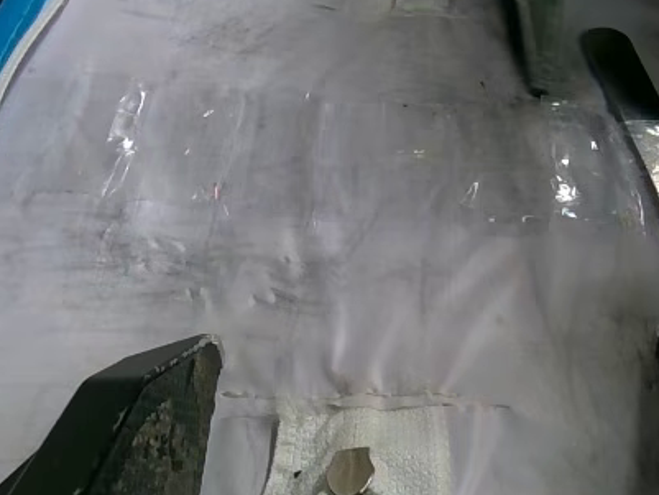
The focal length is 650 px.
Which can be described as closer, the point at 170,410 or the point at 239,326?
the point at 170,410

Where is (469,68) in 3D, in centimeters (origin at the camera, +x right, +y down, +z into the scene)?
(3.3, -4.2, 15.1)

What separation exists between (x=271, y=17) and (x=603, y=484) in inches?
5.45

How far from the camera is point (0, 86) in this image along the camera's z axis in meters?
0.16

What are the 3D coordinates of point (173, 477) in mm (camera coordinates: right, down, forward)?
(-19, 27, 77)

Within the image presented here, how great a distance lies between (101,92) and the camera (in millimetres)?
155

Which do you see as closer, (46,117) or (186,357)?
(186,357)

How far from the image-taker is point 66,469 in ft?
0.20

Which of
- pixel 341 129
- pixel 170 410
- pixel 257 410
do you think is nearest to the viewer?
pixel 170 410

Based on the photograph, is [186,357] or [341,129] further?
[341,129]

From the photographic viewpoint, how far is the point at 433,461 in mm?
91

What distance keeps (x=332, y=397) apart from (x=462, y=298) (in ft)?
0.09

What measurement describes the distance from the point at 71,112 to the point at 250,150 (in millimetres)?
44

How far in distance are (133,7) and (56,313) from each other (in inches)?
3.89

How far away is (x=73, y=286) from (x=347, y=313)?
50mm

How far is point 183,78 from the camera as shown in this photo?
0.512 feet

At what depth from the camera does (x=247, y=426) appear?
0.322ft

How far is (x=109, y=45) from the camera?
16.7 cm

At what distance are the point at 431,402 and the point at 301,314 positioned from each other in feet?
0.09

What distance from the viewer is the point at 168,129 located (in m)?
0.14

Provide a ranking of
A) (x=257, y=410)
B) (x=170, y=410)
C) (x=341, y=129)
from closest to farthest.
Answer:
(x=170, y=410), (x=257, y=410), (x=341, y=129)

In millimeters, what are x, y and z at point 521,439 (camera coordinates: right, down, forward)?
(28, 28, 91)

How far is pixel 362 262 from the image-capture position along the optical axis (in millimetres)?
116
